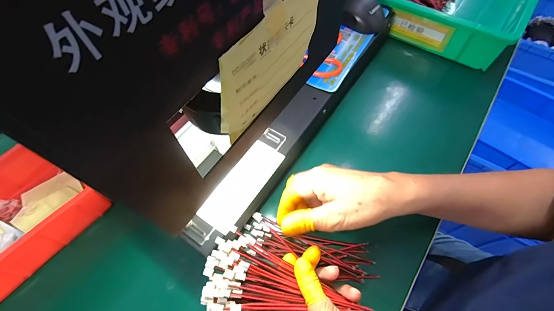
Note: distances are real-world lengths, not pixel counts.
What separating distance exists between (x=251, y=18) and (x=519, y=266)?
0.986ft

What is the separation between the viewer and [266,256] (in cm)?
26.0

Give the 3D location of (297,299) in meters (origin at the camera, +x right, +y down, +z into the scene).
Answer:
(0.019, 0.132, 0.247)

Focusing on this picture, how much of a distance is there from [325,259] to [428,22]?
15.87 inches

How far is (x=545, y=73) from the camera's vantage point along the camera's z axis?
0.888 m

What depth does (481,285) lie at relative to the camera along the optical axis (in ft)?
0.860

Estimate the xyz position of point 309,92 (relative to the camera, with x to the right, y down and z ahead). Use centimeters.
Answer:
(4.5, -8.7, 36.8)

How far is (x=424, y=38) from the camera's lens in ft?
1.530

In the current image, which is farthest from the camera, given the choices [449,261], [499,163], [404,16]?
[499,163]

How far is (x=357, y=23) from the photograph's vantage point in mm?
417

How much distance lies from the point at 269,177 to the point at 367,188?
11.8cm

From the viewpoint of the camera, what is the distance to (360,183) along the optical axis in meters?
0.252

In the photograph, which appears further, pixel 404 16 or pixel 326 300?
pixel 404 16

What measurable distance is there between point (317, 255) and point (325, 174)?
3.23 inches

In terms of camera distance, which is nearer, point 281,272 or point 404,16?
point 281,272

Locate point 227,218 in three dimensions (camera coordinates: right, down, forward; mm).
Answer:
(-55, 69, 296)

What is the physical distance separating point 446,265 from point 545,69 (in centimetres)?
94.2

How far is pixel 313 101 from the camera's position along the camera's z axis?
36.4 centimetres

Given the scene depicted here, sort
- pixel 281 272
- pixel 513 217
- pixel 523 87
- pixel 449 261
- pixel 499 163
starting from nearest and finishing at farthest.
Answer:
pixel 281 272 → pixel 513 217 → pixel 449 261 → pixel 499 163 → pixel 523 87

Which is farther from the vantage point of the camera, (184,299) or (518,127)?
(518,127)

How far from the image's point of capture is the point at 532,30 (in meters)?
1.105

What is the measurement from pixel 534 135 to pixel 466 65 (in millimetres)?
598

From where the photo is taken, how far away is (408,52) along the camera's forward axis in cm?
48.4
